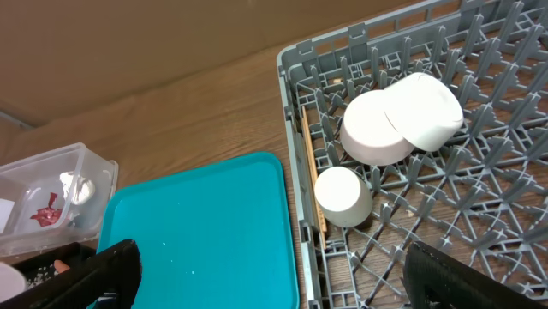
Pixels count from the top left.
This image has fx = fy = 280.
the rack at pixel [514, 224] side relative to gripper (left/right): Right.
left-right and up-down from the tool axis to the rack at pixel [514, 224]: 310 mm to the right, 159 mm down.
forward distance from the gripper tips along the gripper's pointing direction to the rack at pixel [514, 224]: 214 mm.
